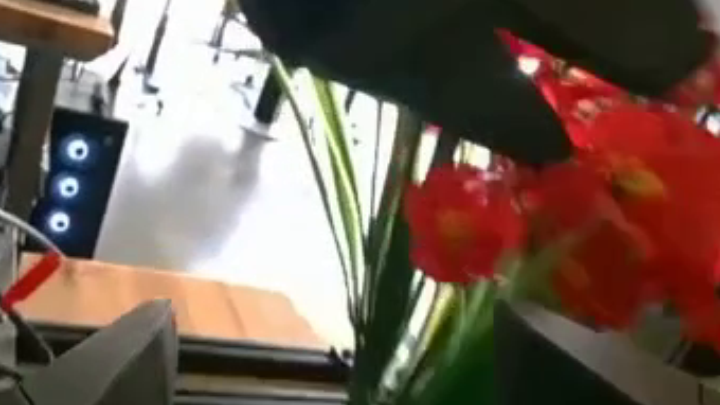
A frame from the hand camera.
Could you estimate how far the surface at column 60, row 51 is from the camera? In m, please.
1.261 m
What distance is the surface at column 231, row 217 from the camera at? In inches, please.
105.6 in
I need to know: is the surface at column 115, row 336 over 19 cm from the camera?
no
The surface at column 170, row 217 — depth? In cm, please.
246.9 cm
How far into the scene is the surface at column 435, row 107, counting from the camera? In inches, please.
6.9 in
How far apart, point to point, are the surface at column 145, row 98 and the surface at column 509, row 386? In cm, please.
354.6 cm
